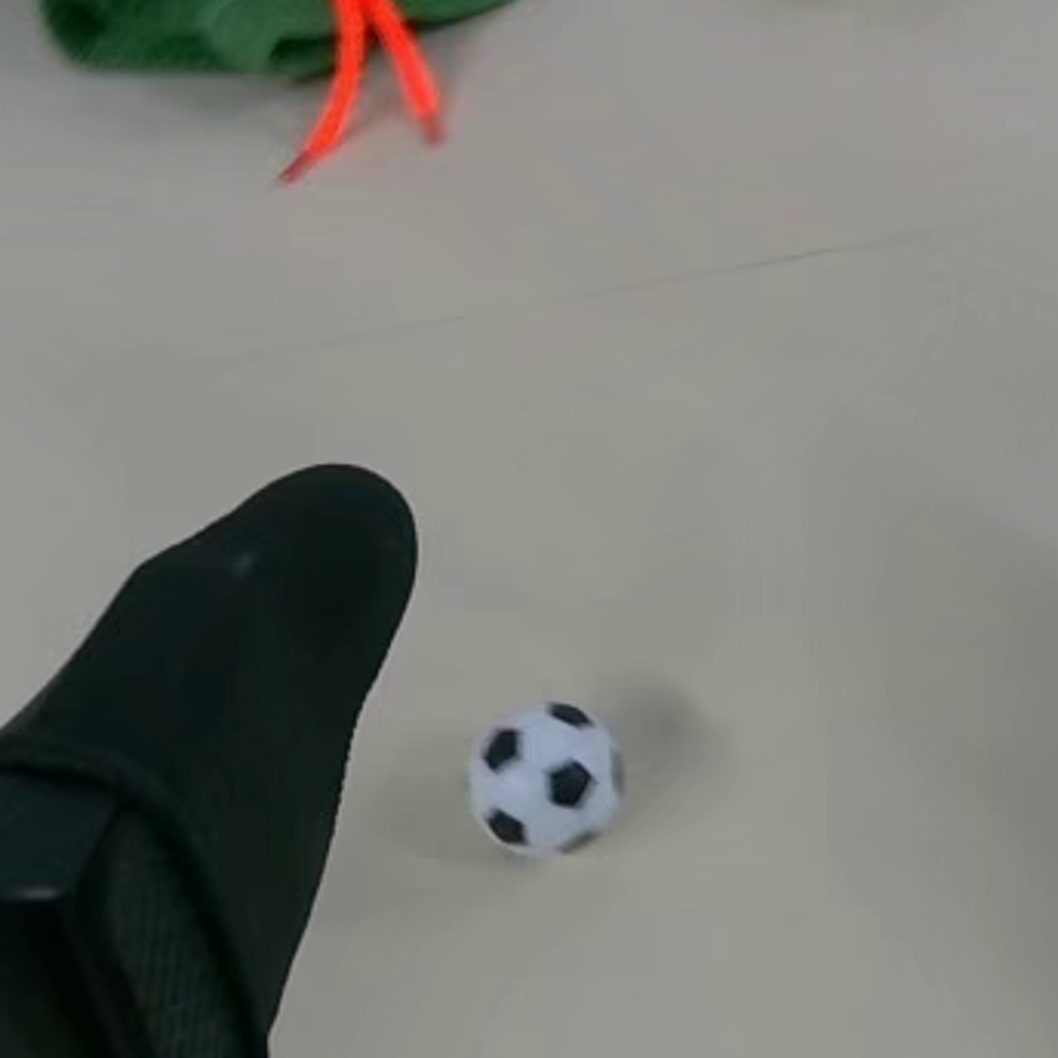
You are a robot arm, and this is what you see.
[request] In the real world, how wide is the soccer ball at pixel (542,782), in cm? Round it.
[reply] about 2 cm
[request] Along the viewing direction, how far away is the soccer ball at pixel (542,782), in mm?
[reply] about 179 mm
